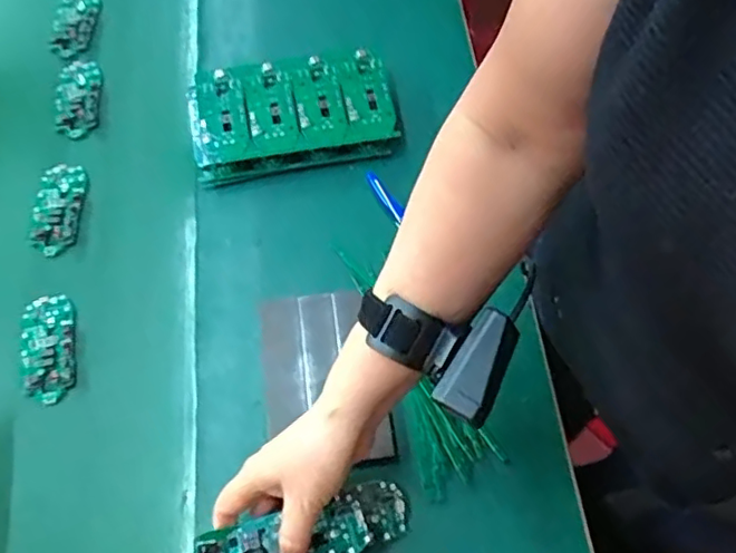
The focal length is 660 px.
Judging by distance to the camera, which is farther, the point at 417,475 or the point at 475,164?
the point at 417,475

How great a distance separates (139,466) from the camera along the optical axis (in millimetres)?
556

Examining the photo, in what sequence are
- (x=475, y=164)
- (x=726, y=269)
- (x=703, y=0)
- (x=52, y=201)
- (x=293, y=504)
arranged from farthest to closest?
(x=52, y=201)
(x=293, y=504)
(x=475, y=164)
(x=726, y=269)
(x=703, y=0)

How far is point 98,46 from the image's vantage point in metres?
0.82

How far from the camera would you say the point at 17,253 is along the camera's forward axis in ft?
2.67

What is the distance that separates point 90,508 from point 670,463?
43.9 centimetres

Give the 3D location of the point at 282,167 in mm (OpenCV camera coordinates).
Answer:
(-87, -110, 668)

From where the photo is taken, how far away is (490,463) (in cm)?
53.8

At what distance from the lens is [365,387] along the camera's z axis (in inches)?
16.68

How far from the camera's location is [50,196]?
664 mm

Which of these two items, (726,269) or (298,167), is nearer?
(726,269)

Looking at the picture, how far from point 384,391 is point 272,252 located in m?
0.25

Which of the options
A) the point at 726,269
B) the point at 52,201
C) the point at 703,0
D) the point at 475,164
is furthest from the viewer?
the point at 52,201

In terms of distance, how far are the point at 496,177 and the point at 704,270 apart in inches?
6.63

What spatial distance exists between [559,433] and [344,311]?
8.29 inches

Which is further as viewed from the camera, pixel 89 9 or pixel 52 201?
pixel 89 9

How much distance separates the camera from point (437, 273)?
0.40m

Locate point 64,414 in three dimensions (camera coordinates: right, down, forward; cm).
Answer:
(-26.3, 11.9, 57.0)

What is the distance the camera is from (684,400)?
0.36 m

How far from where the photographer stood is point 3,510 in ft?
1.70

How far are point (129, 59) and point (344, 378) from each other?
61.6cm

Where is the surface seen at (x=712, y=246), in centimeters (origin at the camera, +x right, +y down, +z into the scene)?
(12.0, -1.0, 23.1)

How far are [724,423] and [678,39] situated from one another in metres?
0.21
